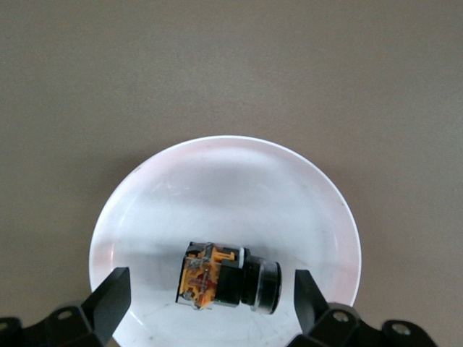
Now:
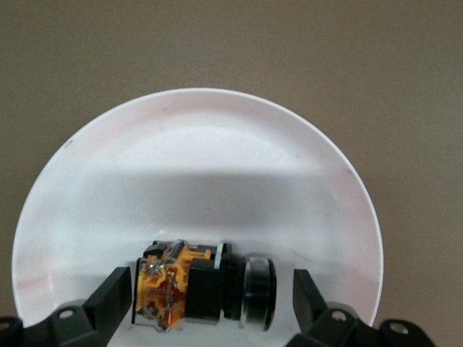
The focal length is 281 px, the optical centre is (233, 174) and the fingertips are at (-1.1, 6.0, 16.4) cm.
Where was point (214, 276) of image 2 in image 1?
[238, 273]
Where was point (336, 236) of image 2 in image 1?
[328, 246]
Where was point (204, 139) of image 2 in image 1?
[234, 168]
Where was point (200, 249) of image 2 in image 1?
[225, 251]
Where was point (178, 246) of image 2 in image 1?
[209, 248]
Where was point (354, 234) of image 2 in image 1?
[341, 246]
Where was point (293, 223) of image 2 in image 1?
[296, 234]
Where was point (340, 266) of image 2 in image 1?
[329, 267]
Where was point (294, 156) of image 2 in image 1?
[301, 187]
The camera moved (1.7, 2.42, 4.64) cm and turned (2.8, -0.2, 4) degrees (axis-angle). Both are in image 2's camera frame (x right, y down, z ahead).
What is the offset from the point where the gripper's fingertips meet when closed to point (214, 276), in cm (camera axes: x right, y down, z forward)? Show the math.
Match in image 1: (238, 273)
Lens distortion: small
Without the rotation = (238, 273) rotated by (-2.8, 0.2, -4) degrees = (247, 288)
Disparity in x = 247 − 214 = 33 px
Pixels from centre = 247 − 233 = 14 px
Depth = (focal length × move right − pixels from centre × move ahead) ÷ disparity = (281 × 1.7 − 14 × 4.64) ÷ 33 = (477.7 − 64.96) ÷ 33 = 412.74 ÷ 33 = 12.5 cm
Right of the camera = (x − centre x) × depth ÷ focal length = (214 − 233) × 12.5 ÷ 281 = -0.8 cm
Down from the camera = (y − centre y) × depth ÷ focal length = (276 − 174) × 12.5 ÷ 281 = 4.5 cm
Offset = (right, down, depth) − fingertips = (-0.8, 4.5, 12.5) − (-1.1, 6.0, 16.4) = (0.3, -1.5, -3.9) cm
Between the fingers? no
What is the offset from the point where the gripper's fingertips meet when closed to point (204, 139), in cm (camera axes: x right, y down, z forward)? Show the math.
Match in image 1: (234, 168)
Lens distortion: small
Without the rotation = (234, 168) rotated by (-2.8, 0.2, -4) degrees = (235, 182)
Disparity in y = 182 − 139 = 43 px
Pixels from centre = 182 − 174 = 8 px
Depth = (focal length × move down − pixels from centre × move ahead) ÷ disparity = (281 × 2.42 − 8 × 4.64) ÷ 43 = (680.02 − 37.12) ÷ 43 = 642.9 ÷ 43 = 15.0 cm
Right of the camera = (x − centre x) × depth ÷ focal length = (204 − 233) × 15.0 ÷ 281 = -1.5 cm
Down from the camera = (y − centre y) × depth ÷ focal length = (139 − 174) × 15.0 ÷ 281 = -1.9 cm
Offset = (right, down, depth) − fingertips = (-1.5, -1.9, 15.0) − (-1.1, 6.0, 16.4) = (-0.4, -7.9, -1.4) cm
Between the fingers? no
